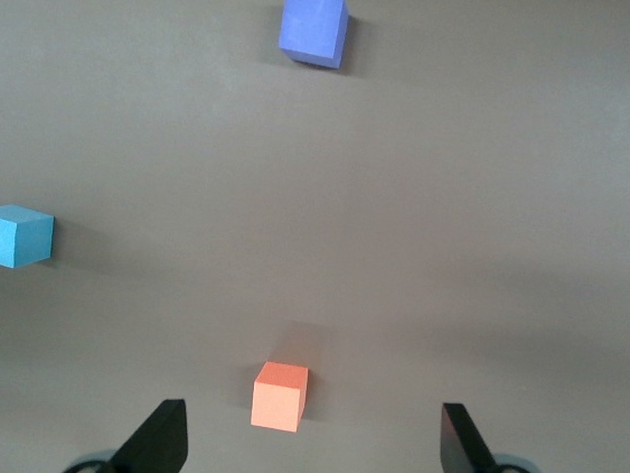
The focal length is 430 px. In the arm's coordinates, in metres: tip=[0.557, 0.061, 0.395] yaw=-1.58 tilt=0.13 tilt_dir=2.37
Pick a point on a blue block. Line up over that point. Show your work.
Blue block: pixel (315, 20)
Where the gripper would land: (363, 234)
Error right in the image ~ -0.045 m
Error up in the image ~ 0.234 m
Image right, in the arm's axes = (cos(yaw), sin(yaw)) = (cos(-1.58), sin(-1.58)) = (-0.009, -1.000)
Image up, in the arm's axes = (-sin(yaw), cos(yaw)) = (1.000, -0.009)
Move = error right * image right + error up * image up = -0.045 * (-0.009, -1.000) + 0.234 * (1.000, -0.009) = (0.234, 0.043) m
New position = tip + move = (0.557, 0.061) + (0.234, 0.043) = (0.791, 0.104) m
Distance to move = sqrt(0.234**2 + 0.043**2) = 0.238 m
Lined up already (within 0.02 m)? 0.238 >= 0.02, so no
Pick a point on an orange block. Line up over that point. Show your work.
Orange block: pixel (280, 385)
Where the gripper would land: (363, 234)
Error right in the image ~ -0.104 m
Error up in the image ~ -0.186 m
Image right, in the arm's axes = (cos(yaw), sin(yaw)) = (cos(-1.58), sin(-1.58)) = (-0.009, -1.000)
Image up, in the arm's axes = (-sin(yaw), cos(yaw)) = (1.000, -0.009)
Move = error right * image right + error up * image up = -0.104 * (-0.009, -1.000) + (-0.186) * (1.000, -0.009) = (-0.185, 0.106) m
New position = tip + move = (0.557, 0.061) + (-0.185, 0.106) = (0.372, 0.167) m
Distance to move = sqrt((-0.185)**2 + 0.106**2) = 0.213 m
Lined up already (within 0.02 m)? 0.213 >= 0.02, so no
